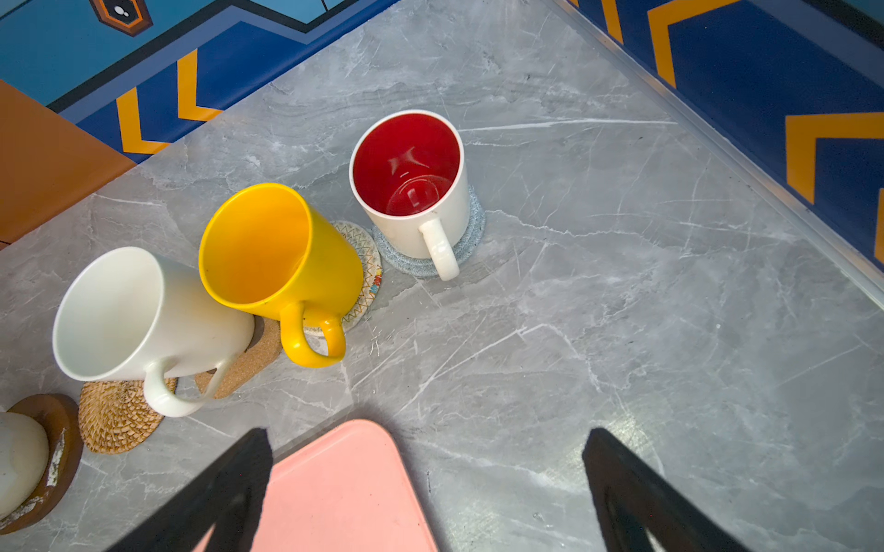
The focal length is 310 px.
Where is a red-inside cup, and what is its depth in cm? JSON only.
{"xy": [406, 162], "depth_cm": 26.6}
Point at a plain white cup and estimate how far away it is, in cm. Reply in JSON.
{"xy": [127, 336], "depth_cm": 23.3}
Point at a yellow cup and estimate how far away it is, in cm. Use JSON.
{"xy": [281, 267], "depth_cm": 27.3}
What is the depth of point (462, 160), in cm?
21.0
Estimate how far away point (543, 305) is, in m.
0.259
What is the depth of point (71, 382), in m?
0.320
